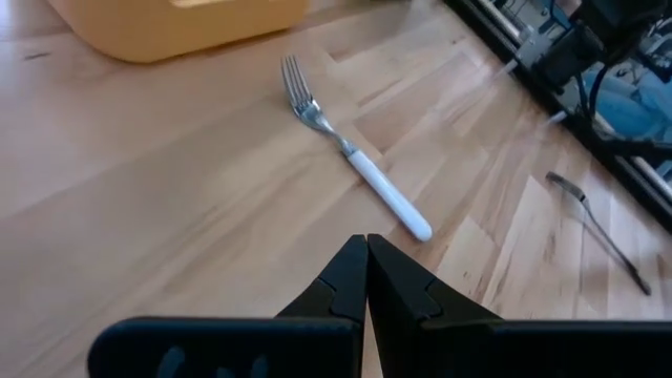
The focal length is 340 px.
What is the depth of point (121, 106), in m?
0.191
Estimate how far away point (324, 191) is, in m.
0.235
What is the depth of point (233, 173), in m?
0.207
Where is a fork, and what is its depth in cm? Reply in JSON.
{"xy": [307, 109], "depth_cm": 26.0}
